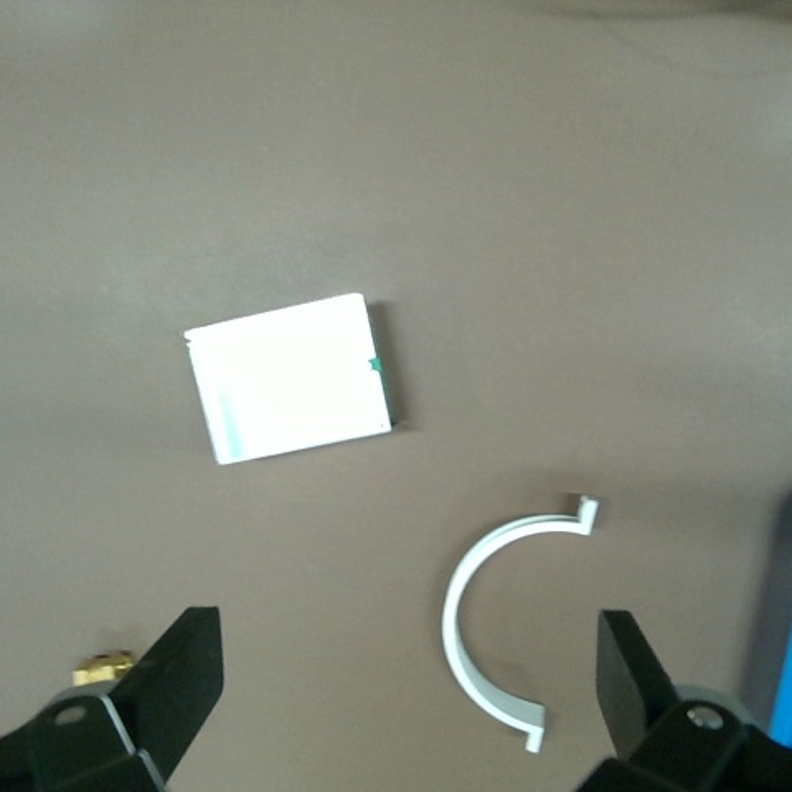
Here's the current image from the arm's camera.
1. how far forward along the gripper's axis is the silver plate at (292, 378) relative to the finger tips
Estimated 29.2cm.
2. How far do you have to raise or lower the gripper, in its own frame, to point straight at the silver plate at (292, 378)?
Approximately 5.4cm up.
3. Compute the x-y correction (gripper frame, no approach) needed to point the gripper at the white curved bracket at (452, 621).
Shift 1.3cm to the right and 12.7cm down.
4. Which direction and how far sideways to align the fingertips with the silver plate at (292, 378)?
10.0cm to the left or so.
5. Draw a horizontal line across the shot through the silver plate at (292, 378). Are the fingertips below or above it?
In the shot, the fingertips are below the silver plate at (292, 378).
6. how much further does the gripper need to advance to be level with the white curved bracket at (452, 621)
30.1cm.
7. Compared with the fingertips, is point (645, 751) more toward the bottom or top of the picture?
Point (645, 751) is closer to the bottom edge than the fingertips.
